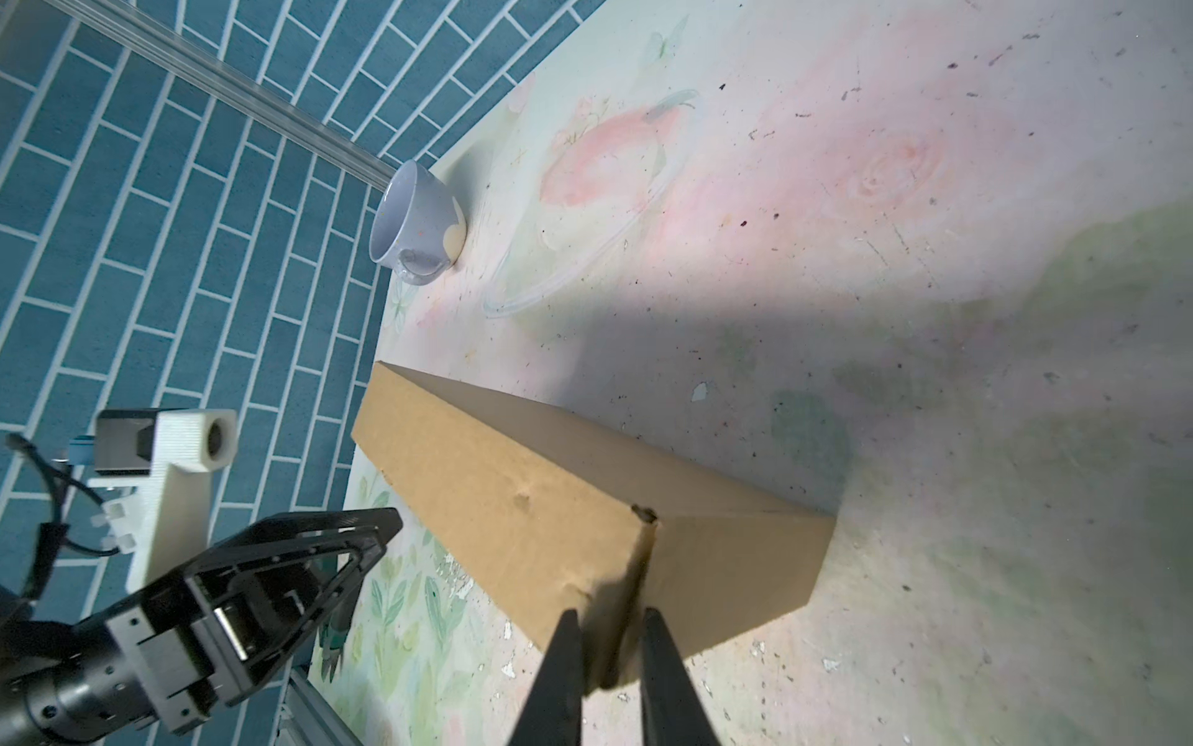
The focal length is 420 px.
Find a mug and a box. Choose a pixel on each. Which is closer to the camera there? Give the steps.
Mug: at (416, 239), depth ≈ 47.0 cm
Box: at (578, 519), depth ≈ 10.3 cm
Depths: 10.3 < 47.0
Answer: box
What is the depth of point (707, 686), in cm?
21.5
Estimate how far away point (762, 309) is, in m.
0.242
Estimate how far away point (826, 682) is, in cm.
18.2
